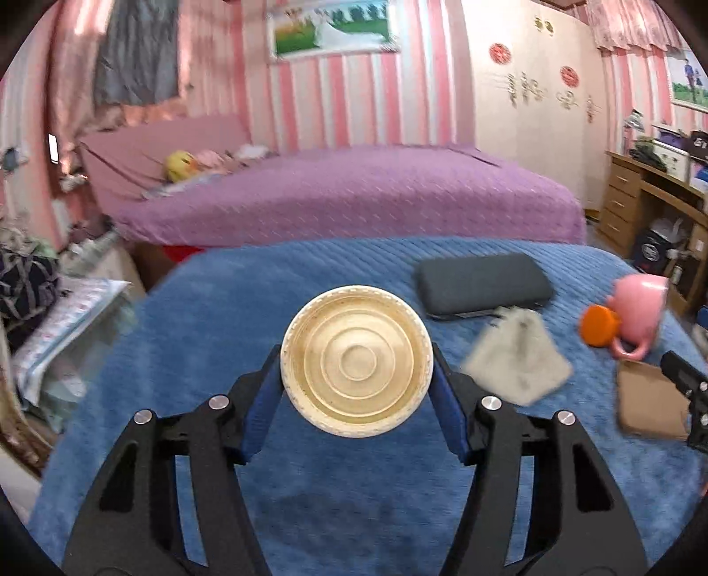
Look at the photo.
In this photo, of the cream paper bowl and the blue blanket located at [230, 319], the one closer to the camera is the cream paper bowl.
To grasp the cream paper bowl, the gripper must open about 2.2in.
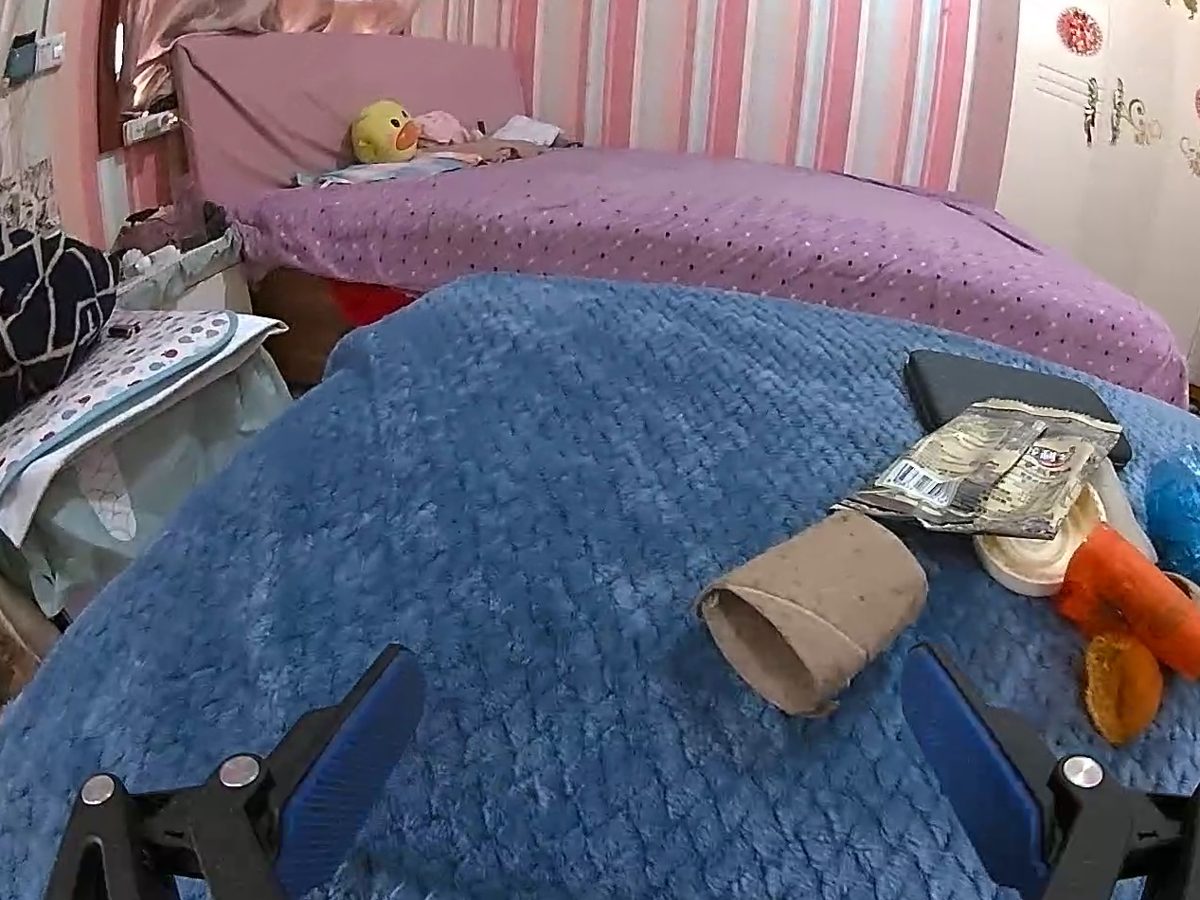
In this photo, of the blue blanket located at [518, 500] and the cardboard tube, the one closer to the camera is the cardboard tube.
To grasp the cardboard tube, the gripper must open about 2.5in.
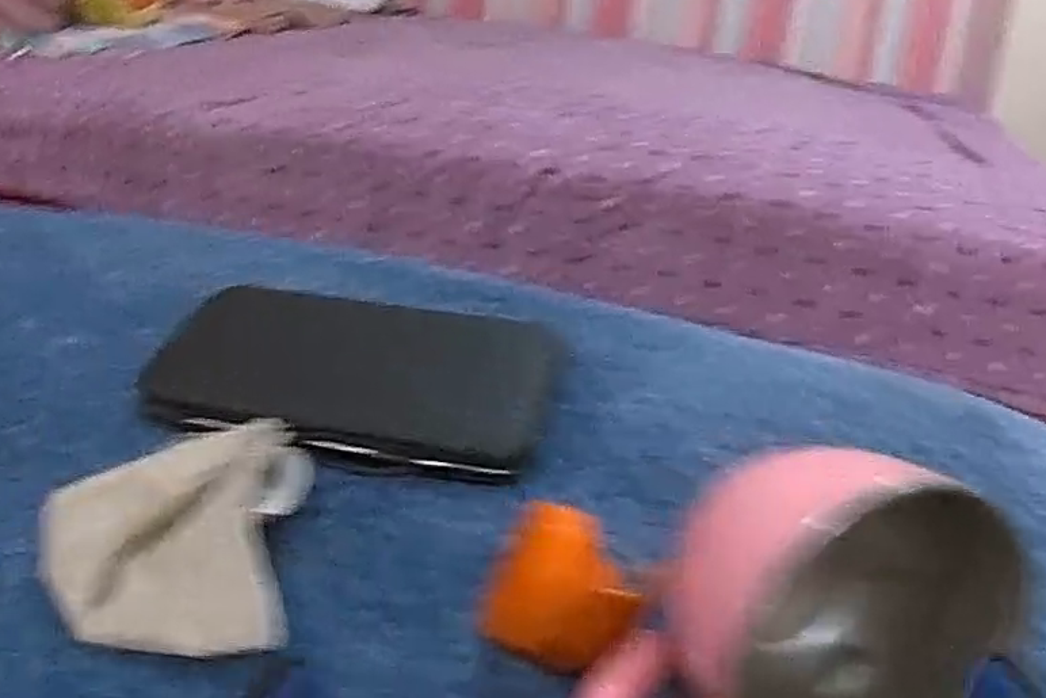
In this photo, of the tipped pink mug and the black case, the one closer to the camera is the tipped pink mug.
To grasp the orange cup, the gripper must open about 1.5in.
